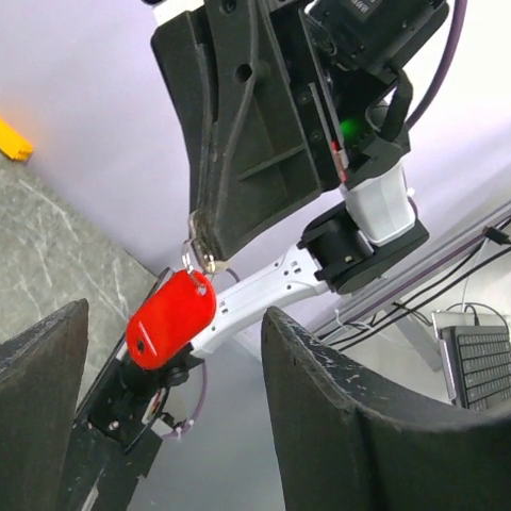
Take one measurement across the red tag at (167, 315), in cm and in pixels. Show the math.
Actual size ≈ 2.1 cm
Edges: (150, 298), (190, 339)
Size in the image = √((190 - 150)² + (339 - 298)²) = 57 px
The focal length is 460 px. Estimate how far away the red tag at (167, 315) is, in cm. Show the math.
Depth = focal length · actual size / size in the image = 460 · 2.1 / 57 = 16.9 cm
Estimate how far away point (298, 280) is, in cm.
56.3
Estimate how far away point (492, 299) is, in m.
0.947
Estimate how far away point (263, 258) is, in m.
0.865
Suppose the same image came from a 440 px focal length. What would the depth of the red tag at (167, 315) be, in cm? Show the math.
Depth = focal length · actual size / size in the image = 440 · 2.1 / 57 = 16.2 cm
